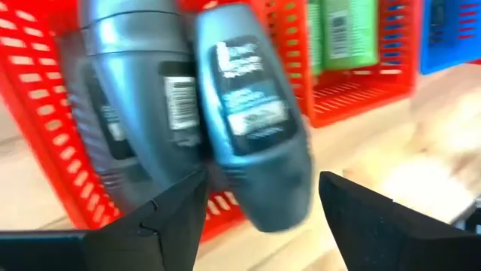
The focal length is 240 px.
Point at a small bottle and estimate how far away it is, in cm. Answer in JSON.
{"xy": [349, 15], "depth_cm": 18.6}
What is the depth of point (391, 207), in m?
0.071
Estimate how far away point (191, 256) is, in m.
0.083
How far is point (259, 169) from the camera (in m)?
0.113
